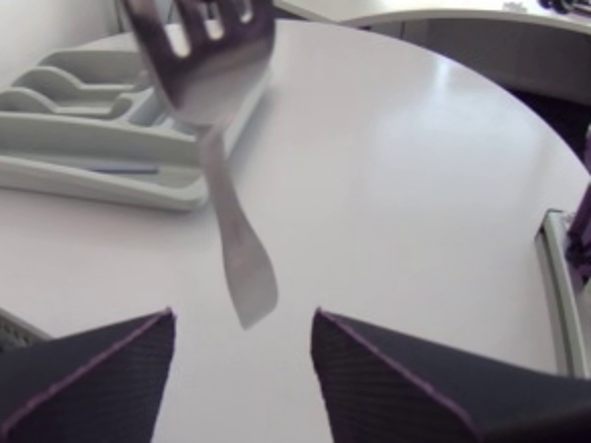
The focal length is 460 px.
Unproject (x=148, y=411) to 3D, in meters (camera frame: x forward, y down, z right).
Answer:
(0.088, 0.041, -0.030)

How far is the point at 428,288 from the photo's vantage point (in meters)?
0.350

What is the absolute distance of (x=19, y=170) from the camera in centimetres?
39.8

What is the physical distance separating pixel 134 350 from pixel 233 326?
0.818ft

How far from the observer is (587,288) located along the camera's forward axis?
0.284 metres

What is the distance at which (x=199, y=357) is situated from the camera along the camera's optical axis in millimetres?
303

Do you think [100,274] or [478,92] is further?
[478,92]

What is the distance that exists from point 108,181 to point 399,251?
26.2 centimetres

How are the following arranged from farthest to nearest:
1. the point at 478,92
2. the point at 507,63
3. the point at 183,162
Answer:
the point at 507,63 → the point at 478,92 → the point at 183,162

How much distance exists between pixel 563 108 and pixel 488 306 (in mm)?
2121

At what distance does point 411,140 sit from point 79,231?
1.193 feet

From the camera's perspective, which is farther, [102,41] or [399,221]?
[102,41]

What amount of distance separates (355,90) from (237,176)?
0.776ft

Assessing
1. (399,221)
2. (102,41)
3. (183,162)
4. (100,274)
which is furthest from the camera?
(102,41)

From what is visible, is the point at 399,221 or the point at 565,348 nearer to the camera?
the point at 565,348

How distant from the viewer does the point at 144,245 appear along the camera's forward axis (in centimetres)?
38.2

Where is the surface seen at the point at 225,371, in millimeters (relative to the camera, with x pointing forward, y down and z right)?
(296, 101, -46)

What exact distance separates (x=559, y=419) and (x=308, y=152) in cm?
45.3

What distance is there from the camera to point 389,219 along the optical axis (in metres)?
0.407

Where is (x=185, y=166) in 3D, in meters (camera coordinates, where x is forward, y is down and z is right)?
(0.458, -0.056, -0.112)

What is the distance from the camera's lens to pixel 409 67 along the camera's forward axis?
653 millimetres

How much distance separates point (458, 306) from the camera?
1.100 feet

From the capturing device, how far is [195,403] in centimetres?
27.7
